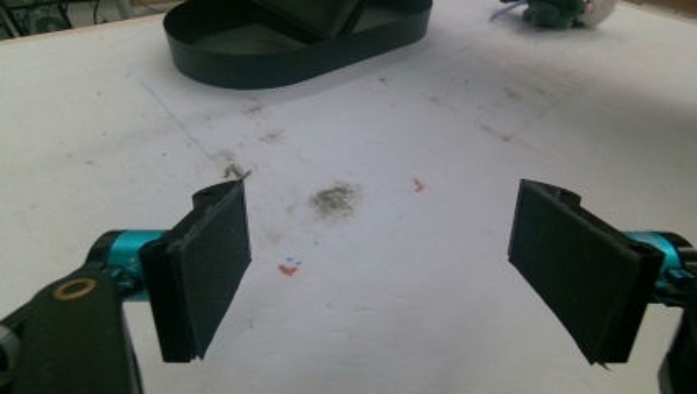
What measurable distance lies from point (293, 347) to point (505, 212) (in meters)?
0.145

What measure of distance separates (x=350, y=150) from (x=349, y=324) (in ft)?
0.418

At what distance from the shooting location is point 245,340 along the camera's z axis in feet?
0.495

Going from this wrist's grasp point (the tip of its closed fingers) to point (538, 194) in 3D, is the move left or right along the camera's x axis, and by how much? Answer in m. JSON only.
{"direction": "right", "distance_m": 0.041}

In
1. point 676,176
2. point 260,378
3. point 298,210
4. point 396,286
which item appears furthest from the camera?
point 676,176

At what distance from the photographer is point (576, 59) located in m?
0.391

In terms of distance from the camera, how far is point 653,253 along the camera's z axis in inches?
2.56

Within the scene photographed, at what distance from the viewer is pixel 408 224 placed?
0.204m

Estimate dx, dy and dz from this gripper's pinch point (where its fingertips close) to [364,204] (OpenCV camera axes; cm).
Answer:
(0.0, -0.3, 10.0)

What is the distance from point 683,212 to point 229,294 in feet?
0.915

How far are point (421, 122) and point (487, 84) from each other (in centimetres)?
10.2

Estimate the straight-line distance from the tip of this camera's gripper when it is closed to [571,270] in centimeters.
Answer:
5.3

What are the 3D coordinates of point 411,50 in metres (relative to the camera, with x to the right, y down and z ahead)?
(0.068, -0.159, 0.383)

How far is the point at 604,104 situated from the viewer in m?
0.323

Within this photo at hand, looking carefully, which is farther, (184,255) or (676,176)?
(676,176)

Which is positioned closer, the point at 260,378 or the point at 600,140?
the point at 260,378

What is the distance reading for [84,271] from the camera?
68mm

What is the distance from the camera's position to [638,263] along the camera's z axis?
2.52 inches

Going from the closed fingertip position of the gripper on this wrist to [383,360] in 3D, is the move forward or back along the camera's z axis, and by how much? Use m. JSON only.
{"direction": "forward", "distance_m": 0.035}

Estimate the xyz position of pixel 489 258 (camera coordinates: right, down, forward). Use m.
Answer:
(0.075, 0.033, 0.190)

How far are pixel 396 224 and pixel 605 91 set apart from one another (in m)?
0.285

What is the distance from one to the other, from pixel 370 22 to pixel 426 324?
14.75 inches

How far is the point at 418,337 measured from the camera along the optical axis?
157 mm

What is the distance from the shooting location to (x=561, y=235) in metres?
0.085

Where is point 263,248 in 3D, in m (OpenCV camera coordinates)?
(-0.044, 0.027, 0.186)

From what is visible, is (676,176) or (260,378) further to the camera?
(676,176)

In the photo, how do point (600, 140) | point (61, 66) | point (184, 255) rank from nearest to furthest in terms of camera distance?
point (184, 255)
point (600, 140)
point (61, 66)
